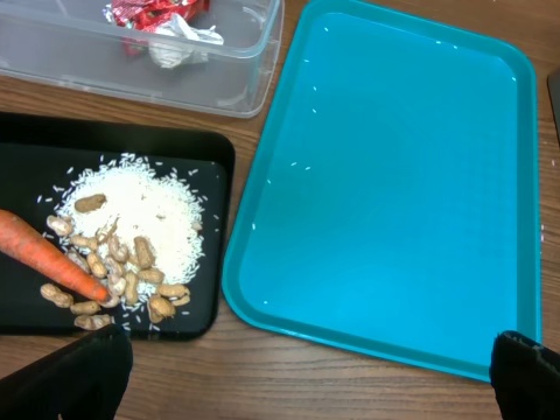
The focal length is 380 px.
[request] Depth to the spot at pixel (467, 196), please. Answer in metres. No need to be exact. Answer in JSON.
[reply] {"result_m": 0.39}
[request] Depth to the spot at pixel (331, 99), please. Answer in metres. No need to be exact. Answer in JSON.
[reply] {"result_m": 0.42}
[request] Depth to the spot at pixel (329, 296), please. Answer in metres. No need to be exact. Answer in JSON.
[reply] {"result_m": 0.35}
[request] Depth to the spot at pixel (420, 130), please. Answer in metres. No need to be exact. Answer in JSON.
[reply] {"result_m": 0.42}
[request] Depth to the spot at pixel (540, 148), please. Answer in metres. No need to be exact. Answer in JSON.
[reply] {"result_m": 0.42}
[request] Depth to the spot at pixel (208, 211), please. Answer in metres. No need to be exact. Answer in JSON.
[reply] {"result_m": 0.37}
